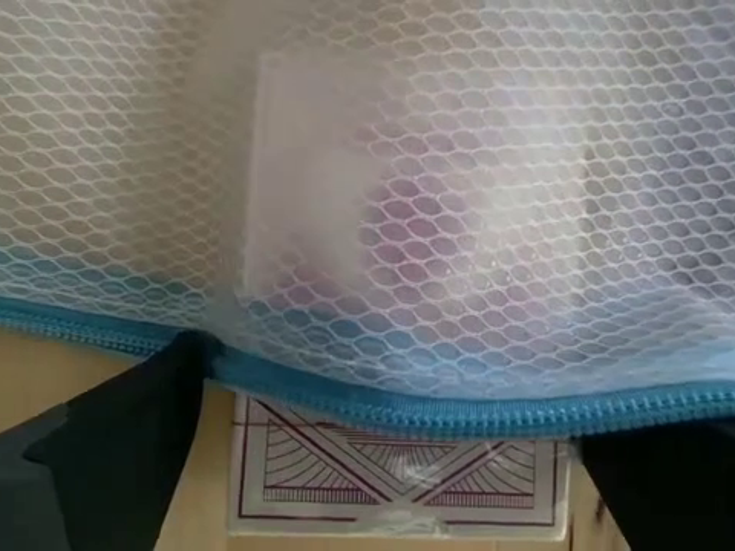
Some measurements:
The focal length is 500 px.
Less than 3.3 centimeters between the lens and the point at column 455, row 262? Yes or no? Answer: no
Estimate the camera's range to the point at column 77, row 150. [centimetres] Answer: 8.6 centimeters
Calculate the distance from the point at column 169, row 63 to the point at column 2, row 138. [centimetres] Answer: 3.3 centimeters
